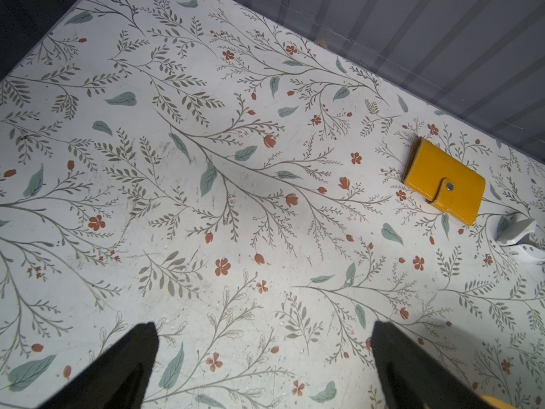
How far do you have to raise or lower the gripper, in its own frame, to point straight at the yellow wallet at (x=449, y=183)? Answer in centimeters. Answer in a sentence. The up/down move of the end effector in its own frame that lines it up with the yellow wallet at (x=449, y=183) is 2.4 cm down.
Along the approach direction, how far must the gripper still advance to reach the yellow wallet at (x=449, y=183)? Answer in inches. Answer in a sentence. In the gripper's forward direction, the gap from the tips to the yellow wallet at (x=449, y=183) measures 8.4 in.
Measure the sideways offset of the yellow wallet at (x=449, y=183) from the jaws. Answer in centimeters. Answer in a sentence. The side-to-side move that centers the gripper on the yellow wallet at (x=449, y=183) is 24.3 cm right.
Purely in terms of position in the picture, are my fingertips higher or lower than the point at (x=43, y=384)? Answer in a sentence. The fingertips are higher in the picture.
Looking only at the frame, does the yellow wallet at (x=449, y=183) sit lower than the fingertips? No.
